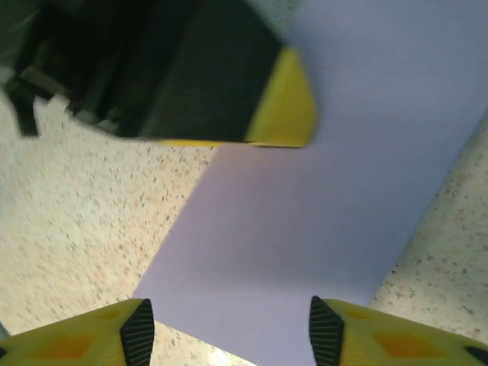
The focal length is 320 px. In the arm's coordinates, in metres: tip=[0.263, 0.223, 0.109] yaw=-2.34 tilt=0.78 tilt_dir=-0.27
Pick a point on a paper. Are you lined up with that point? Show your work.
Paper: pixel (279, 227)
Going straight down, the gripper lands at: (307, 289)
Gap right in the picture ≈ -0.014 m
Gap up in the picture ≈ 0.036 m
Picture right, in the arm's axes = (cos(yaw), sin(yaw)) = (cos(-2.34), sin(-2.34)) = (-0.696, -0.718)
Picture up, in the arm's axes = (-sin(yaw), cos(yaw)) = (0.718, -0.696)
Move = gap right × picture right + gap up × picture up = -0.014 × (-0.696, -0.718) + 0.036 × (0.718, -0.696) = (0.036, -0.015) m
Target = tip + move = (0.263, 0.223) + (0.036, -0.015) = (0.299, 0.208) m
Distance to move = √(0.036² + (-0.015)²) = 0.039 m
Lined up (within 0.02 m)? 0.039 ≥ 0.02, so no
